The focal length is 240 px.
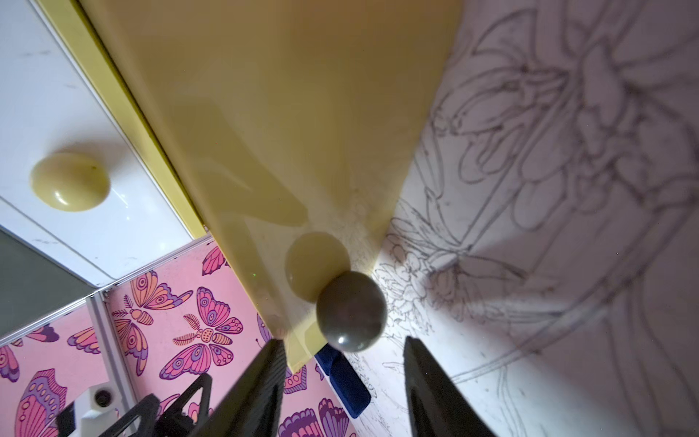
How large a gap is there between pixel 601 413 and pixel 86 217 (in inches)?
9.60

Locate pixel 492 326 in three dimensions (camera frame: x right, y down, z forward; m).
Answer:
(0.050, 0.035, 0.082)

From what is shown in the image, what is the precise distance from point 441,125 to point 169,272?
881 millimetres

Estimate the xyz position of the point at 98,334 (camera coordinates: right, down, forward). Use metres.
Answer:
(-0.612, 0.280, 0.612)

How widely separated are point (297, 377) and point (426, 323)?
68.3 cm

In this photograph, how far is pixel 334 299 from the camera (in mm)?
92

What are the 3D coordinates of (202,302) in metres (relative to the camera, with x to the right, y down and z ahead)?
(-0.407, 0.239, 0.713)

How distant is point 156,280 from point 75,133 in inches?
29.54

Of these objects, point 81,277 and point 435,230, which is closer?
point 435,230

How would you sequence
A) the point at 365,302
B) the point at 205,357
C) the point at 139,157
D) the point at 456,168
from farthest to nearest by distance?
the point at 205,357, the point at 139,157, the point at 365,302, the point at 456,168

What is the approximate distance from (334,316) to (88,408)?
0.376 metres

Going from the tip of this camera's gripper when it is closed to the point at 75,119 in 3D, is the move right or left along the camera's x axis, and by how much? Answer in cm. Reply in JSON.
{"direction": "left", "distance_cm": 13.6}

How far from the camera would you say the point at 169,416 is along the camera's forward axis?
308 mm

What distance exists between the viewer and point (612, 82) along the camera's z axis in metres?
0.039

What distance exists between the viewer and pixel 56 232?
0.143m

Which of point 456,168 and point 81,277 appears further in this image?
point 81,277

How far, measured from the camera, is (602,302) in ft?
0.175

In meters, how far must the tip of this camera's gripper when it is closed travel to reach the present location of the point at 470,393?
0.063

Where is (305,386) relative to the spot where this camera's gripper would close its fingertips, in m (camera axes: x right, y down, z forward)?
(-0.103, 0.381, 0.567)

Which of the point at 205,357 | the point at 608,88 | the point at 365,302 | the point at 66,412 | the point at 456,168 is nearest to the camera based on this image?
the point at 608,88

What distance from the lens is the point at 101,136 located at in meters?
0.133

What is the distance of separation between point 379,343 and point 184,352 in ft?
2.288

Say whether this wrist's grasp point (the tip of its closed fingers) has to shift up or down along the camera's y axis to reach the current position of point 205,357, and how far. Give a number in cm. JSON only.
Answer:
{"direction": "down", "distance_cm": 30.4}

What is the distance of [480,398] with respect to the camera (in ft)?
0.348

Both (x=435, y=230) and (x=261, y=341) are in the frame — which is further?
(x=261, y=341)

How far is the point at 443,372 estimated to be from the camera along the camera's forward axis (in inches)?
2.91

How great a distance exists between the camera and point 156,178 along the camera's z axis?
157 millimetres
